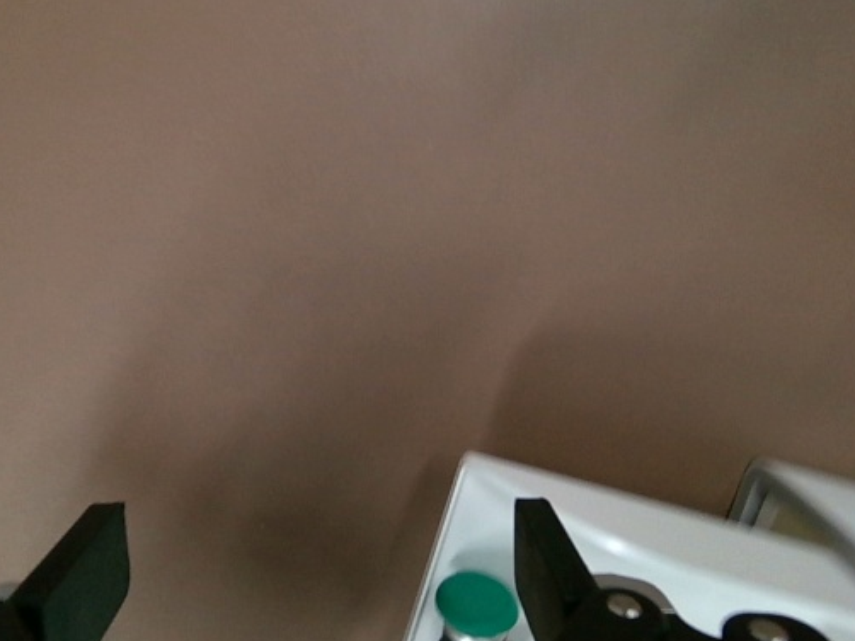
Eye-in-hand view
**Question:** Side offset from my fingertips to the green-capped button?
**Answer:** Right: 2.5 in

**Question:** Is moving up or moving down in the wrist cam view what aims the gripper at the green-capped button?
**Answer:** Down

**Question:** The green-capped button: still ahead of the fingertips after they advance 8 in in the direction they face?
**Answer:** No

